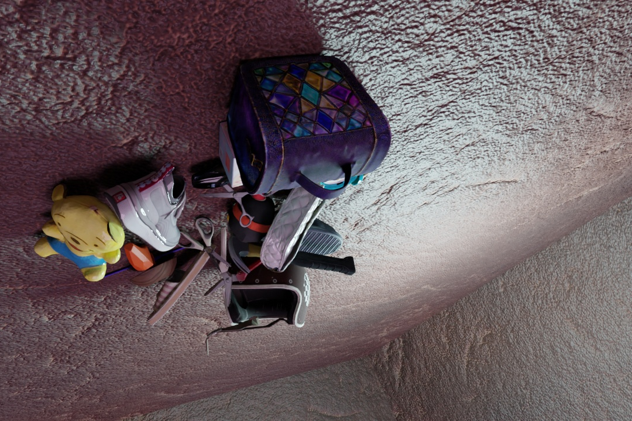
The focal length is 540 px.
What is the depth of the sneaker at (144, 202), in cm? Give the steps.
Opposite edges: (139, 178), (171, 249)
Actual size across the view ≈ 14.3 cm
Apparent size = √((171 - 139)² + (249 - 178)²) = 78 px
Distance from the camera = focal length · actual size / apparent size = 540 · 14.3 / 78 = 99.0 cm
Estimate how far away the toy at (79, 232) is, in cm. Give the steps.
Opposite edges: (41, 227), (120, 257)
Actual size across the view ≈ 14.8 cm
Apparent size = √((120 - 41)² + (257 - 227)²) = 85 px
Distance from the camera = focal length · actual size / apparent size = 540 · 14.8 / 85 = 94.0 cm
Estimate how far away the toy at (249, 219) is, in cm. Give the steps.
Opposite edges: (250, 194), (250, 242)
Actual size across the view ≈ 10.2 cm
Apparent size = 242 - 194 = 48 px
Distance from the camera = focal length · actual size / apparent size = 540 · 10.2 / 48 = 114.8 cm
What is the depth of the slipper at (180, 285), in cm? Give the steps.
Opposite edges: (207, 252), (150, 324)
Actual size across the view ≈ 22.3 cm
Apparent size = √((207 - 150)² + (324 - 252)²) = 92 px
Distance from the camera = focal length · actual size / apparent size = 540 · 22.3 / 92 = 130.9 cm
